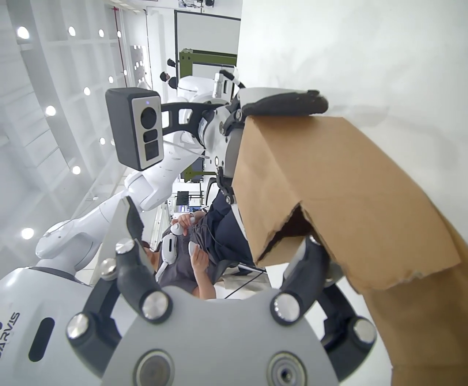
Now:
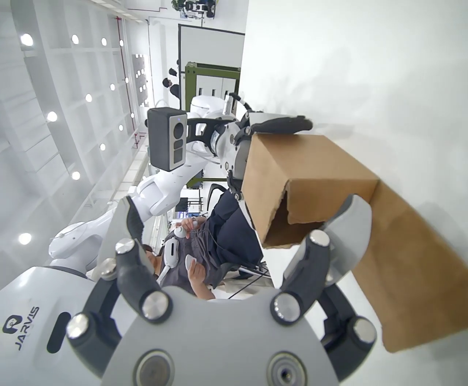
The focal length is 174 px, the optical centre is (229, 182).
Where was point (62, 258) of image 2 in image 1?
[48, 258]
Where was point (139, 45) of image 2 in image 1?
[137, 35]
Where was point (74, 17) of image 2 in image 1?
[70, 8]
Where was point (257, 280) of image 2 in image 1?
[258, 277]
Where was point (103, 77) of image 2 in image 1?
[101, 69]
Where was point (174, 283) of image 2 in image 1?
[173, 281]
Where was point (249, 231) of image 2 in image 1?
hidden
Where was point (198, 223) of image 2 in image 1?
[196, 219]
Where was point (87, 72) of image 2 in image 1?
[84, 64]
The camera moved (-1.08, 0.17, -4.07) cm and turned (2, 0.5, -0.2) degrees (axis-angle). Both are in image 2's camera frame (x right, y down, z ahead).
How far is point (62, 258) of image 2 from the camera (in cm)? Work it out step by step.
Same point in image 1: (48, 258)
Lens distortion: too large to triangulate
Estimated depth ≈ 42.9 cm
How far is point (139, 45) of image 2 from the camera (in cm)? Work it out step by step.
Same point in image 1: (137, 35)
Lens distortion: too large to triangulate
Estimated depth ≈ 545.2 cm
